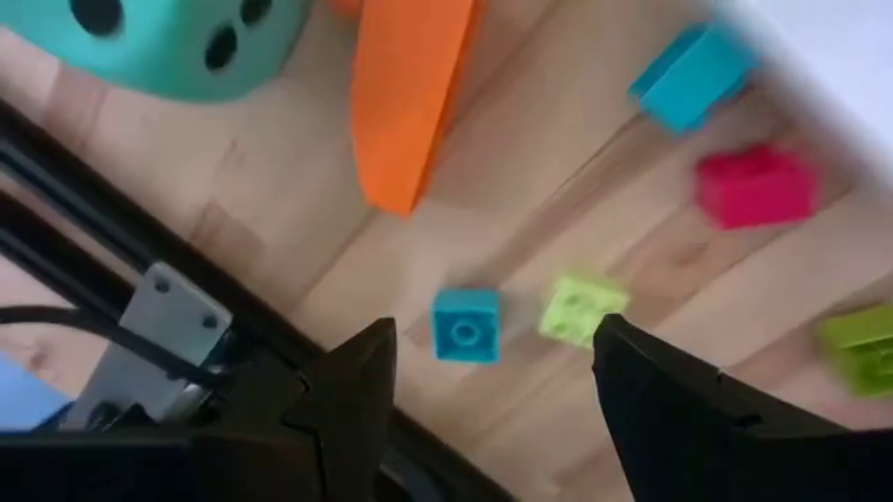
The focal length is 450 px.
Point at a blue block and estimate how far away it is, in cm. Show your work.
Location: (463, 324)
Endpoints: (465, 289), (465, 361)
Size in pixels = 361 − 289 = 72 px
Real size ≈ 3.7 cm
Depth = focal length × real size / size in pixels = 450 × 3.7 / 72 = 23.1 cm
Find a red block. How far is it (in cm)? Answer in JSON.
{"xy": [756, 184], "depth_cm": 16.4}
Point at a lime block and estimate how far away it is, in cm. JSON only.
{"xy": [583, 307], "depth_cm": 20.9}
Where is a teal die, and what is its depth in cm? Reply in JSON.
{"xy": [168, 42], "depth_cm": 13.1}
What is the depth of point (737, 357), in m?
0.227
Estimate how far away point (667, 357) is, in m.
0.080
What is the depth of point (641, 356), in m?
0.081
